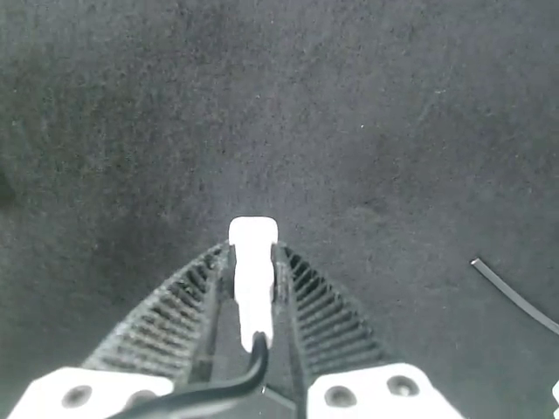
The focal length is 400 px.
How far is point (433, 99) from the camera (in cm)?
18.4
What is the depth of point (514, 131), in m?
0.19
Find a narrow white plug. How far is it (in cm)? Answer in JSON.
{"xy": [254, 275], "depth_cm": 12.1}
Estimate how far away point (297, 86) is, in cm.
18.4
